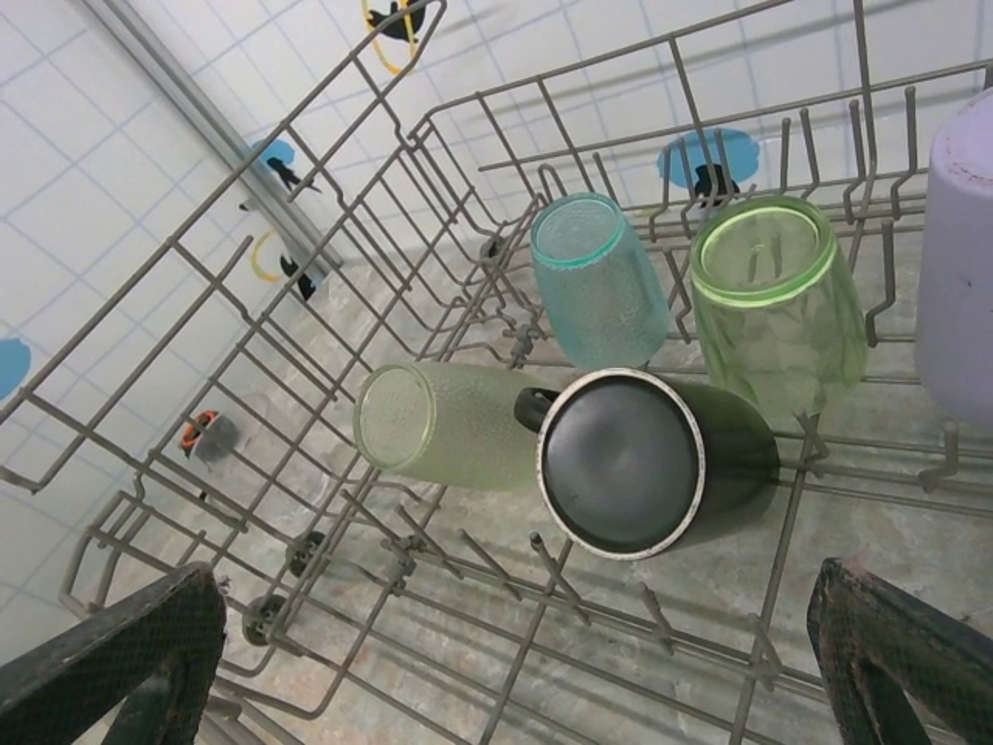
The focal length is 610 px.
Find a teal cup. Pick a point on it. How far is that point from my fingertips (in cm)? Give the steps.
Where the fingertips would meet: pixel (515, 595), depth: about 9.5 cm
Teal cup: pixel (598, 281), depth: about 33.2 cm
Ahead = object depth - fingertip depth = 33.2 - 9.5 = 23.7 cm
Right of the fingertips: about 5.0 cm
Down from the fingertips: about -8.5 cm
Straight-line distance = sqrt(ahead^2 + right^2 + down^2) = sqrt(23.7^2 + 5.0^2 + (-8.5)^2) = 25.7 cm
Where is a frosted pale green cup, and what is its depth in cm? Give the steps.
Location: (442, 427)
Edges: (439, 483), (456, 363)
Size in pixels = sqrt((456 - 439)^2 + (483 - 363)^2) = 121 px
Real size: about 6.6 cm
Depth = focal length * real size / size in pixels = 610 * 6.6 / 121 = 33.3 cm
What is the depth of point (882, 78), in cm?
42.7
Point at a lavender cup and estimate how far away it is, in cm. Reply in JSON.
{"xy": [967, 264], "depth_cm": 21.1}
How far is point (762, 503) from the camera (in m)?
0.301
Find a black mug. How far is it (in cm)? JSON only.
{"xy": [644, 466], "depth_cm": 24.4}
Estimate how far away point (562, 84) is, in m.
0.535
